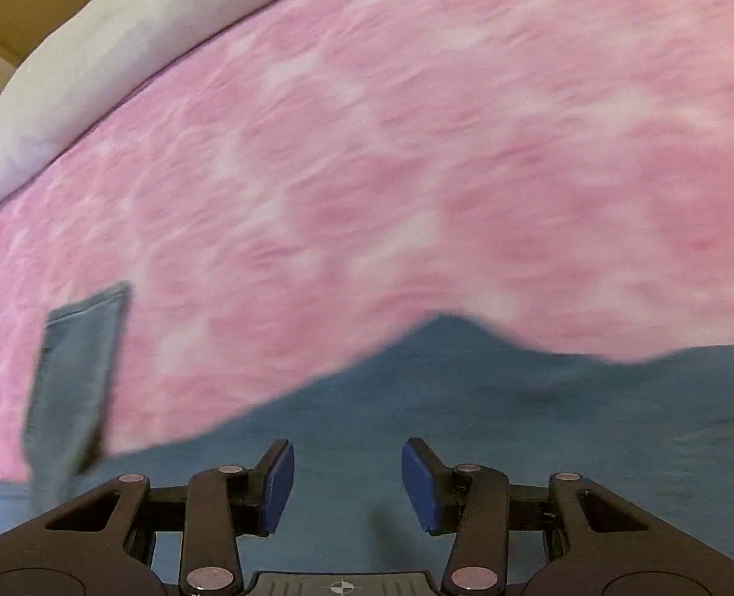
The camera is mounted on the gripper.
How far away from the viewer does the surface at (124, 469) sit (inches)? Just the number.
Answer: 12.7
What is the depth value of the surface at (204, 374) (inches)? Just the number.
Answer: 12.9
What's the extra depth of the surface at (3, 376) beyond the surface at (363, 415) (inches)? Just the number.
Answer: 10.1
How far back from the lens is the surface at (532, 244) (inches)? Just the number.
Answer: 10.3
